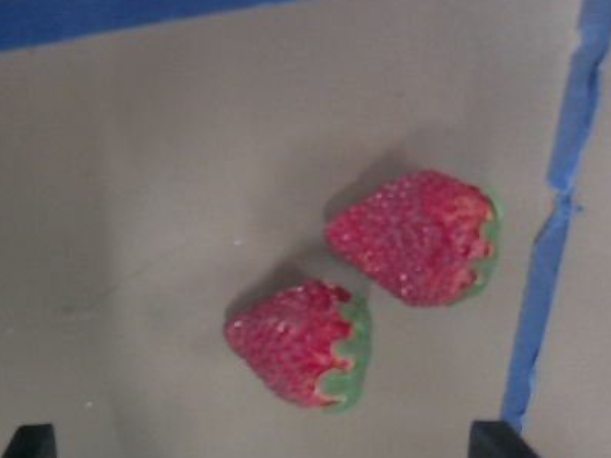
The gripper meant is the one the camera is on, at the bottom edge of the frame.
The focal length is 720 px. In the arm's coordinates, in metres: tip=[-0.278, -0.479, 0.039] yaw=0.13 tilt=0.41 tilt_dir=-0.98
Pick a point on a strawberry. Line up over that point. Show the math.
Strawberry: pixel (305, 339)
Where the gripper would land: (236, 366)
Gap right in the image ≈ 0.014 m
Gap up in the image ≈ 0.015 m
Image right, in the arm's axes = (cos(yaw), sin(yaw)) = (cos(0.13), sin(0.13)) = (0.992, 0.130)
Image up, in the arm's axes = (-sin(yaw), cos(yaw)) = (-0.130, 0.992)
Move = gap right × image right + gap up × image up = 0.014 × (0.992, 0.130) + 0.015 × (-0.130, 0.992) = (0.012, 0.017) m
New position = tip + move = (-0.278, -0.479) + (0.012, 0.017) = (-0.266, -0.462) m
Length of the move = √(0.012² + 0.017²) = 0.021 m
Lined up before moving (within 0.02 m)? 0.021 ≥ 0.02, so no
